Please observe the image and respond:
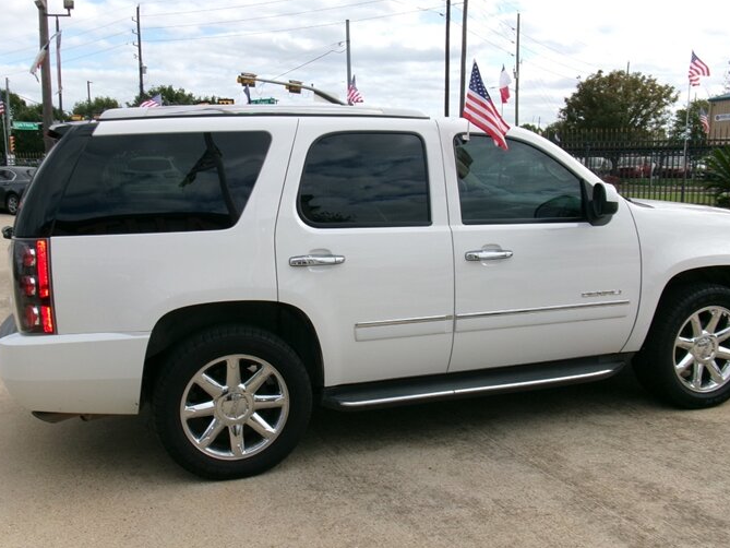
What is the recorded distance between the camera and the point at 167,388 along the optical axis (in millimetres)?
3397

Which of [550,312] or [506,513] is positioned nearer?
[506,513]

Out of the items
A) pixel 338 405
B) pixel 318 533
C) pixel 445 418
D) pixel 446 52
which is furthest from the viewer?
pixel 446 52

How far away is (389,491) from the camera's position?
351 centimetres

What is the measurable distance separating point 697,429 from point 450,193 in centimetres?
218

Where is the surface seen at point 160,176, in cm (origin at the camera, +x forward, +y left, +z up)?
(342, 105, 50)

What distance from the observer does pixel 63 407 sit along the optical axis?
3.36 m

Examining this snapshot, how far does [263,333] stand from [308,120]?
3.92ft

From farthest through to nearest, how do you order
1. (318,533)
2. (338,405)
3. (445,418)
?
(445,418)
(338,405)
(318,533)

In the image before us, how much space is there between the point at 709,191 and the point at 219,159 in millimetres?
13368

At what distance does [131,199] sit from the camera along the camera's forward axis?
3354 millimetres

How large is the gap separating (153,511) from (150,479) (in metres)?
0.35

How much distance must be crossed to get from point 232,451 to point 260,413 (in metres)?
0.24

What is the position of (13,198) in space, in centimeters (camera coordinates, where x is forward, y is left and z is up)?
(2111, 1121, 242)

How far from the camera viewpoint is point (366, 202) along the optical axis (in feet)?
12.3

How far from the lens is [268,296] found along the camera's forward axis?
3.49 m

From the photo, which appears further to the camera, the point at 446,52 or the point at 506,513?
the point at 446,52

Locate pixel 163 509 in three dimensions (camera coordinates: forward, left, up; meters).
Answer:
(3.33, 1.00, -1.17)

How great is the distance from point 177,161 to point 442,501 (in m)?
2.19

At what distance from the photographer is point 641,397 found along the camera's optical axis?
488cm

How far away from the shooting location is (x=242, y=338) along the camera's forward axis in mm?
3463

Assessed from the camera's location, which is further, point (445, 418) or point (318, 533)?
point (445, 418)

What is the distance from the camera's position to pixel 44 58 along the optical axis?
17688 mm
